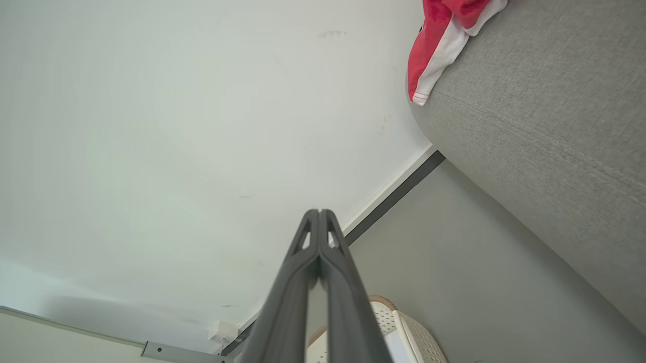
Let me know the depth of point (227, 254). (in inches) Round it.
30 in.
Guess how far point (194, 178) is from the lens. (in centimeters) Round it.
60 cm.
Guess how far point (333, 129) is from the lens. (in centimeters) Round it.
58 cm.
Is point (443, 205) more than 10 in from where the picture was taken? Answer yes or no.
Yes.
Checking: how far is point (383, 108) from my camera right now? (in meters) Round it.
0.56 m.
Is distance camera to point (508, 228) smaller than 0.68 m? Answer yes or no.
Yes.
